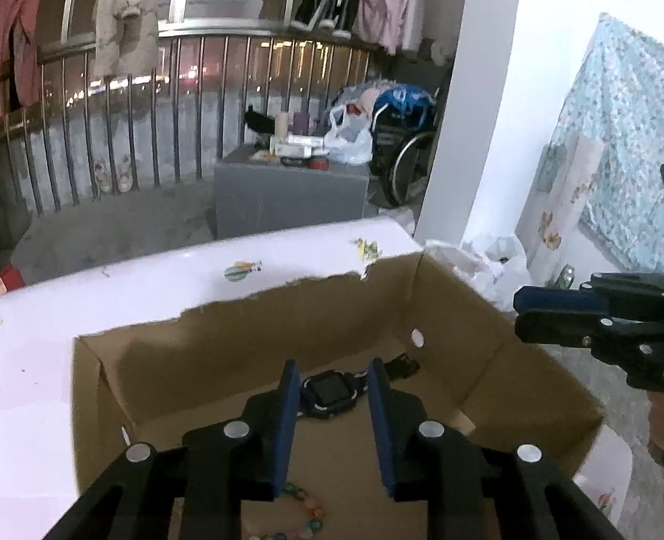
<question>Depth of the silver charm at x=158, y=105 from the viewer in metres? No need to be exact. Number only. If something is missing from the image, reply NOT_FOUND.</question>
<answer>NOT_FOUND</answer>
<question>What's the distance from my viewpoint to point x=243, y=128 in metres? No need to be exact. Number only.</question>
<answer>2.02</answer>
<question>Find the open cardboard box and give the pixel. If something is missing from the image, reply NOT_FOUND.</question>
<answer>x=278, y=299</answer>
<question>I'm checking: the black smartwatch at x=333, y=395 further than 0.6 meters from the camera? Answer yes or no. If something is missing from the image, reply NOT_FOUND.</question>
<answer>no</answer>
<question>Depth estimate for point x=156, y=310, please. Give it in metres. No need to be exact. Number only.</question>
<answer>0.35</answer>
